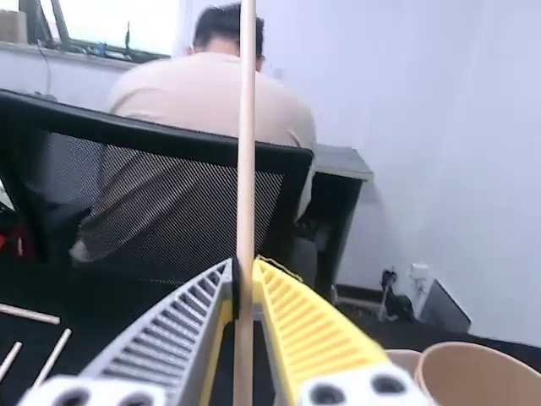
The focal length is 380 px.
Give me the depth of the spot at pixel (463,314). (Unit: cm) Answer in JSON.
Answer: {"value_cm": 139.7}
Estimate the camera's range to the chair @ (170,169). (Unit: cm) Answer in JSON.
Answer: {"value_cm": 55.5}
Tell me the distance from the viewpoint to the spot at pixel (431,293). (Unit: cm) Answer in JSON.
Answer: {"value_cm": 162.3}
Please tell me whether the spot at pixel (46,229) or the spot at pixel (445,66) is farther from the camera. Answer in JSON.
Answer: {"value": "spot at pixel (445,66)"}
